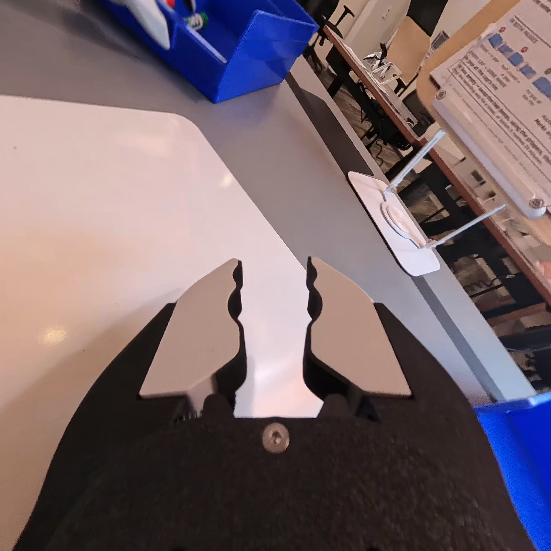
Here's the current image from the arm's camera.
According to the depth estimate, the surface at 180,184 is 20.6 cm from the camera.
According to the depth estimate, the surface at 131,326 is 13.6 cm from the camera.
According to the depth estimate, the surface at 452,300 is 41.9 cm from the camera.
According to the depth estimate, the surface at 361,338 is 7.8 cm from the camera.
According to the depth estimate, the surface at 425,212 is 323.6 cm from the camera.
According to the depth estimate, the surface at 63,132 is 16.9 cm from the camera.
